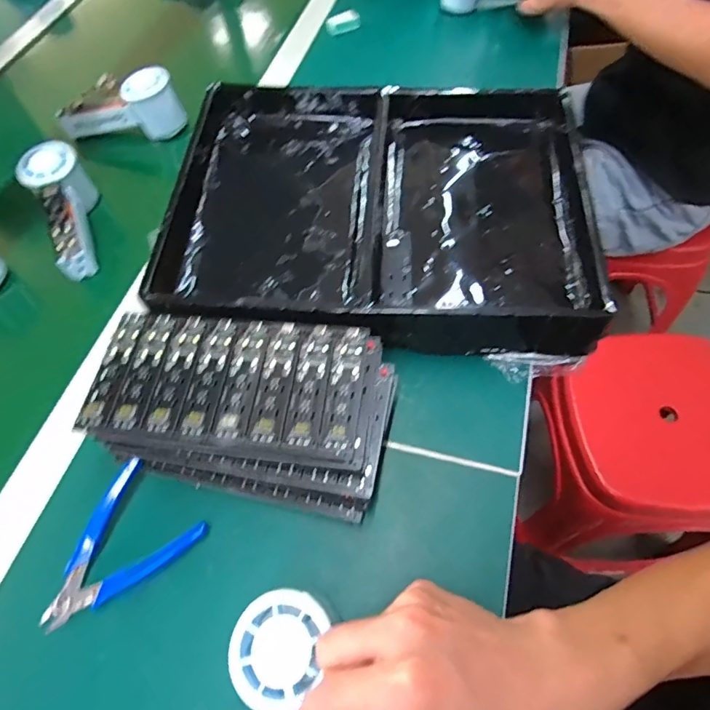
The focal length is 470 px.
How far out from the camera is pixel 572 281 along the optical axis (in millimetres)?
387

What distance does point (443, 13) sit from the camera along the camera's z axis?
71.5 cm

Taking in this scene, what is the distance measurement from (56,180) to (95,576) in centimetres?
39.9

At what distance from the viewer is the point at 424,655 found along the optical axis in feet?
0.680

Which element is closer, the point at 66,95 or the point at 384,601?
the point at 384,601

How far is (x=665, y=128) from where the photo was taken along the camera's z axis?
70.9 cm

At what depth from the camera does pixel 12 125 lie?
798mm

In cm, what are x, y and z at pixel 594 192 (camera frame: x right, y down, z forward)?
(38.6, -26.2, 75.1)

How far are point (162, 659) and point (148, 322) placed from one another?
242mm

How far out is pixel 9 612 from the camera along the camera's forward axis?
0.320 metres

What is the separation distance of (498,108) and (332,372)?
351 millimetres

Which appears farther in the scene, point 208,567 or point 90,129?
point 90,129

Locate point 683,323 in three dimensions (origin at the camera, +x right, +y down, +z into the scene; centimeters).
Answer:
(94.3, -9.1, 133.9)

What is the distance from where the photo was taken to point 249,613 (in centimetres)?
26.4

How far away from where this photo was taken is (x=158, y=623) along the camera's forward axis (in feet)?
1.078

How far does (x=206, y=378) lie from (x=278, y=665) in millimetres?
186

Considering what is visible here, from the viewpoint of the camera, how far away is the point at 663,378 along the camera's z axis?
68.0cm

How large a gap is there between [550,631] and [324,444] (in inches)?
6.36

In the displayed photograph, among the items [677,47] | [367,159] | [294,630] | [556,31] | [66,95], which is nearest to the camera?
[294,630]

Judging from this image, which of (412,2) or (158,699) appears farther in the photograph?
(412,2)

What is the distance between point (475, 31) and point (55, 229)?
64.8 cm

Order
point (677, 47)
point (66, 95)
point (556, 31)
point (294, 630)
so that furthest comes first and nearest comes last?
point (66, 95), point (556, 31), point (677, 47), point (294, 630)

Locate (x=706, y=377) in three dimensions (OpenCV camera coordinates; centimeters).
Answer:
(50.2, 3.2, 66.6)
